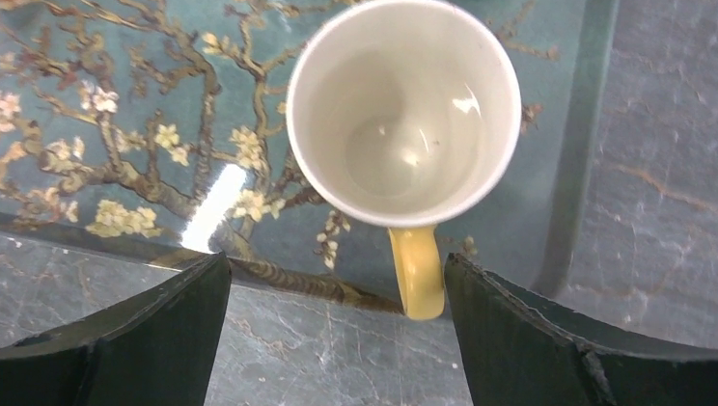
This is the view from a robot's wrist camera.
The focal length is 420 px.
The spot at (531,4) is at a depth of two hundred fifty-four millimetres.
Taking depth into account, the spot at (531,4) and the spot at (556,118) are seventy millimetres apart.
The camera sees the spot at (180,386) at a depth of one hundred millimetres.
Between the spot at (396,34) and the spot at (363,347), the nearer to the camera turns out to be the spot at (396,34).
The 3D distance between the spot at (180,386) and the spot at (363,347) comes to one hundred fifty-seven millimetres.
